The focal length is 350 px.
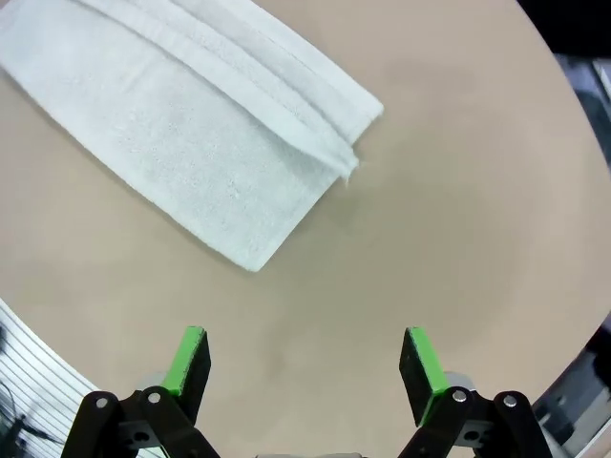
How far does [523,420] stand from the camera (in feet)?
0.239

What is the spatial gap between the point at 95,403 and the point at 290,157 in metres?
0.217

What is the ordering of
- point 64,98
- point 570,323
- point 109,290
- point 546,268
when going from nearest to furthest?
point 64,98
point 109,290
point 546,268
point 570,323

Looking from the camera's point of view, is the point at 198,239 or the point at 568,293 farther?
the point at 568,293

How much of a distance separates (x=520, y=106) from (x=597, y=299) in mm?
303

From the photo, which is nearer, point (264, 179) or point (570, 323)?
point (264, 179)

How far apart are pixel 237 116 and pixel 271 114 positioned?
26 mm

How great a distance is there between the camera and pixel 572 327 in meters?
0.359

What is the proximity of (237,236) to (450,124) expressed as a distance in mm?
202

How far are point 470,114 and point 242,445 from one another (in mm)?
409

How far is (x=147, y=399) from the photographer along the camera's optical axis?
87 millimetres

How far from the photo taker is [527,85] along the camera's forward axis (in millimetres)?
268

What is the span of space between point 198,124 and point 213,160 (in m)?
0.031

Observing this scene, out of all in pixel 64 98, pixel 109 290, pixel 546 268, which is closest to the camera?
pixel 64 98

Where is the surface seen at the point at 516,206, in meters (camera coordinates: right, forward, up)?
(0.205, 0.298, 0.030)

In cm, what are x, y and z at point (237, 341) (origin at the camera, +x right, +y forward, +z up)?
(-6.4, 29.8, -9.4)

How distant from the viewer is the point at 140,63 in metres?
0.227

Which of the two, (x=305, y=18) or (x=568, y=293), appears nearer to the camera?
(x=305, y=18)

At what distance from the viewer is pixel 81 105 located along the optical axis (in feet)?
0.748

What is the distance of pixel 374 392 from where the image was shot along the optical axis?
333mm

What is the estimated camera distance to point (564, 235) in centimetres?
31.7

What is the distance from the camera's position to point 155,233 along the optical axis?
0.868 ft

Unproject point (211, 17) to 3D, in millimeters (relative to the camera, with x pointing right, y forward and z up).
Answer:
(-75, 225, 170)
